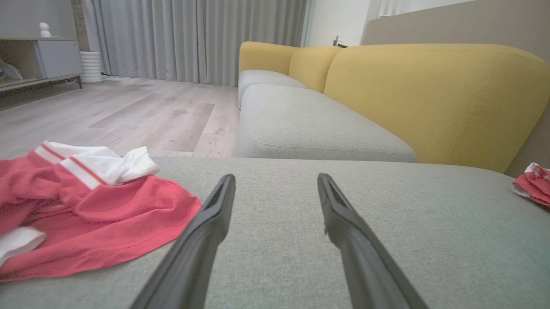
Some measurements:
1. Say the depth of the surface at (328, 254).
20.1 cm.
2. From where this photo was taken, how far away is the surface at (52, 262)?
15.6 cm.
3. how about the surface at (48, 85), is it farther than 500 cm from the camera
No.
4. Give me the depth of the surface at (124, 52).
298.1 cm.
